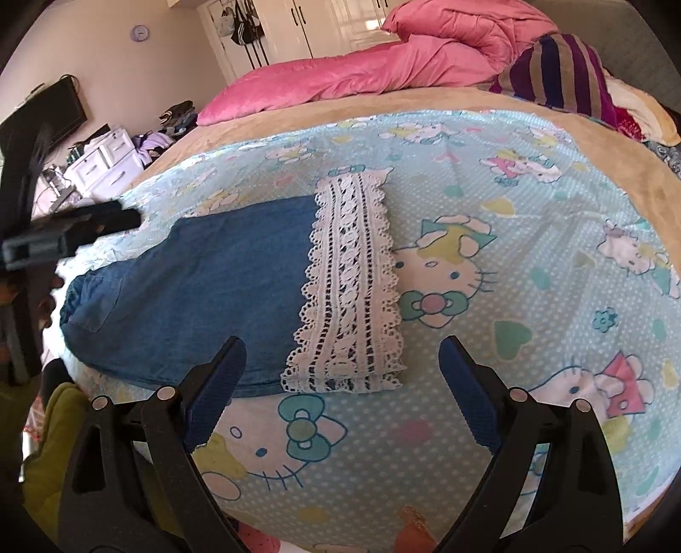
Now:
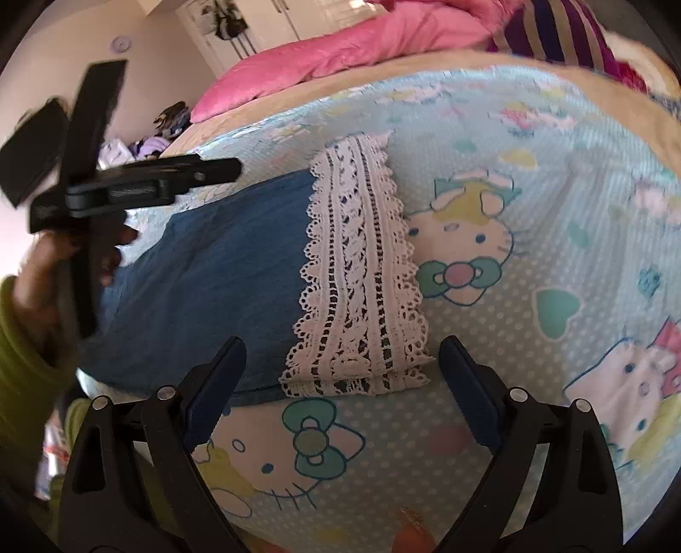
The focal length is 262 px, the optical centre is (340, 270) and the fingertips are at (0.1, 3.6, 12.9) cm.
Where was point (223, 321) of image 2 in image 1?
[228, 324]
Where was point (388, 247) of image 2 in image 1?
[377, 277]
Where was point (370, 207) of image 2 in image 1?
[365, 241]
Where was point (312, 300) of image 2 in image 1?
[310, 314]
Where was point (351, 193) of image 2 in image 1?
[350, 226]
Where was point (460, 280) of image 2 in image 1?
[433, 308]
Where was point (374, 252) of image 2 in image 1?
[365, 280]
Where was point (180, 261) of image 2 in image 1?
[186, 265]
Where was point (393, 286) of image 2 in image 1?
[379, 309]
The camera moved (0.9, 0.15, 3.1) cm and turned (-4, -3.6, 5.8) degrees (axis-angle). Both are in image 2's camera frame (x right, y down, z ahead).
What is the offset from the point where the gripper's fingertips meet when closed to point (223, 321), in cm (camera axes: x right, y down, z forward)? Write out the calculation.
Match in image 1: (228, 324)
Lens distortion: small
Without the rotation = (228, 324) rotated by (4, 3.6, -5.8) degrees = (253, 314)
Parallax in x = 253 - 223 = 30 px
Pixels from centre = 253 - 340 = -87 px
Depth = (focal length * move right - pixels from centre * move ahead) / parallax = (262 * 0.9 - (-87) * 3.1) / 30 = (235.8 - (-269.7)) / 30 = 505.5 / 30 = 16.9 cm
Right of the camera: about -8.2 cm
Down from the camera: about 3.6 cm
Offset = (right, down, depth) - fingertips = (-8.2, 3.6, 16.9) - (0.1, 3.6, 12.9) = (-8.3, 0.0, 4.0) cm
Would closing now pinch that exact spot? no
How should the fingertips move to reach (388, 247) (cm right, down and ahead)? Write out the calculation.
Match in image 1: (377, 277)
Lens distortion: small
Without the rotation = (377, 277) rotated by (4, 3.6, -5.8) degrees = (394, 254)
Parallax in y = 254 - 247 = 7 px, too small to triangulate
Estimated depth: about 14.4 cm
Right of the camera = (x - centre x) * depth / focal length = (388 - 340) * 14.4 / 262 = 2.6 cm
Down from the camera = (y - centre y) * depth / focal length = (247 - 270) * 14.4 / 262 = -1.3 cm
Offset = (right, down, depth) - fingertips = (2.6, -1.3, 14.4) - (0.1, 3.6, 12.9) = (2.5, -4.9, 1.5) cm
Would closing now pinch that exact spot? no
